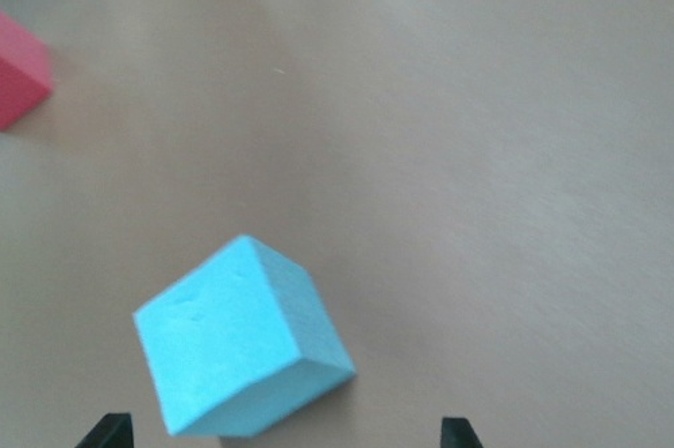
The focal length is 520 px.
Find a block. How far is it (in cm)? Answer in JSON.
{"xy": [243, 347], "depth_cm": 20.2}
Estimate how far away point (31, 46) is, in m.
0.413
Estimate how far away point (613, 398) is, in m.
0.199
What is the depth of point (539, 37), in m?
0.259
